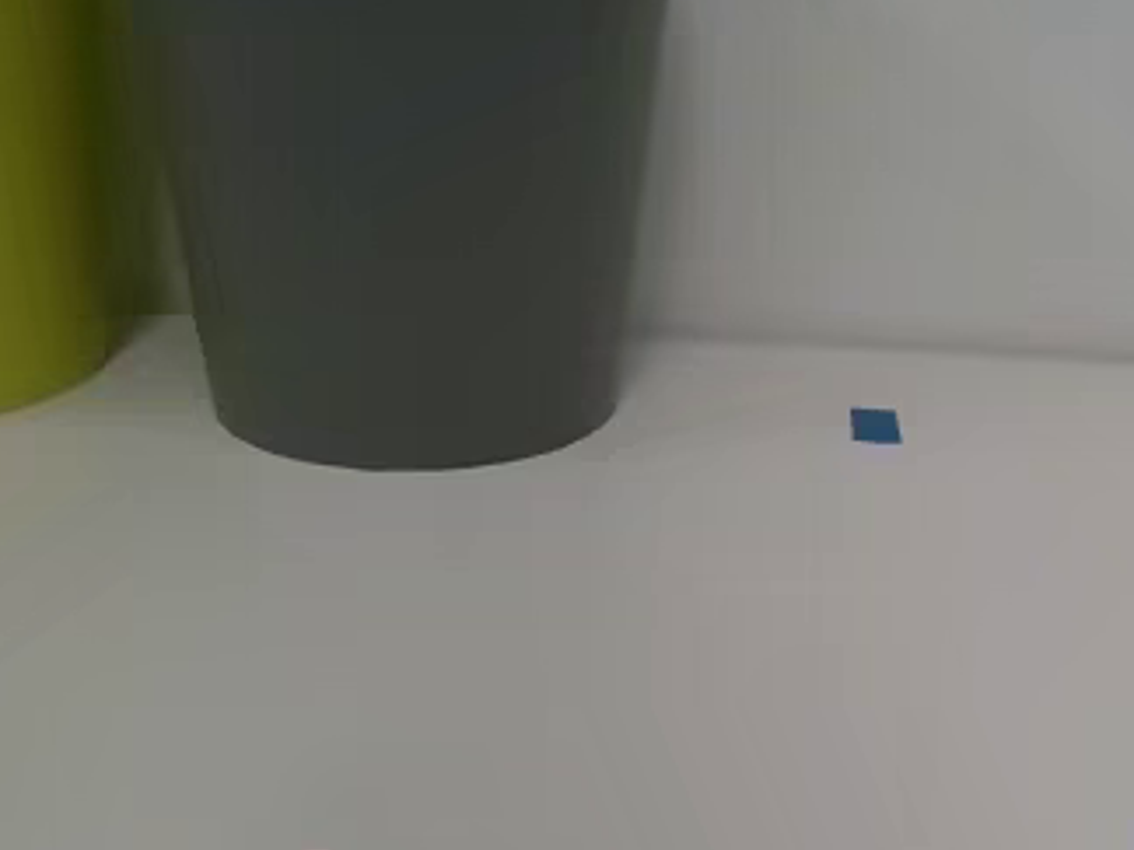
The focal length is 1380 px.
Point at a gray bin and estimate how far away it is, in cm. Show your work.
Position in the image: (400, 75)
Endpoints: (145, 73), (645, 136)
Apparent span = sqrt((645 - 145)^2 + (136 - 73)^2) = 504 px
Physical span: about 16.7 cm
Distance = focal length * physical span / apparent span = 1380 * 16.7 / 504 = 45.7 cm
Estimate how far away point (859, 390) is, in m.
0.599
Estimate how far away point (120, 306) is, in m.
0.635
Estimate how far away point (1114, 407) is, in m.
0.595
